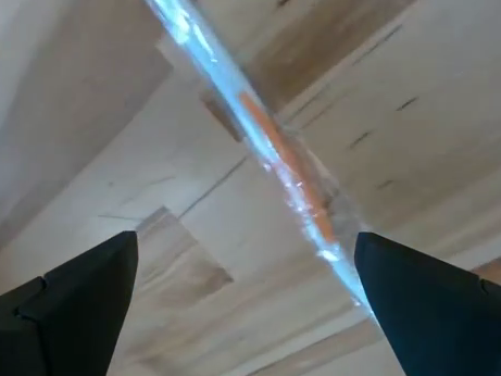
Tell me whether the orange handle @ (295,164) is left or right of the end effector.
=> right
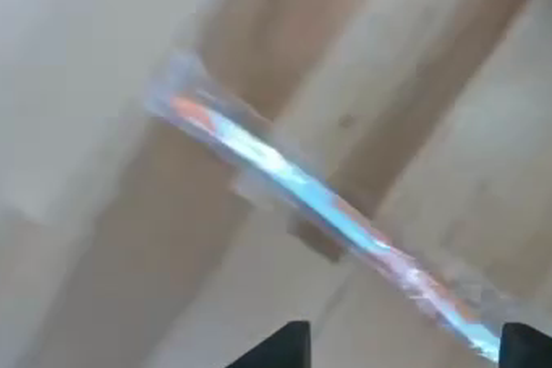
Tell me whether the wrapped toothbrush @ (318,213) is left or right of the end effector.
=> left
